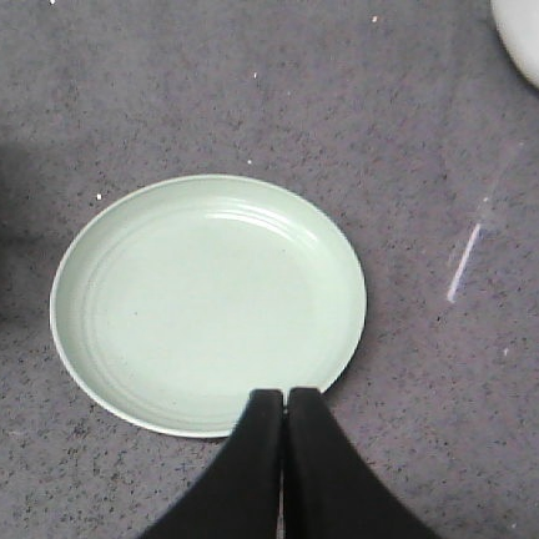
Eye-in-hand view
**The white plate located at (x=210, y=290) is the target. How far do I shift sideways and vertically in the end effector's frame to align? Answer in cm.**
left: 4.9, down: 8.5

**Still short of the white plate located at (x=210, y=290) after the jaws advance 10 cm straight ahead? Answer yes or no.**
yes

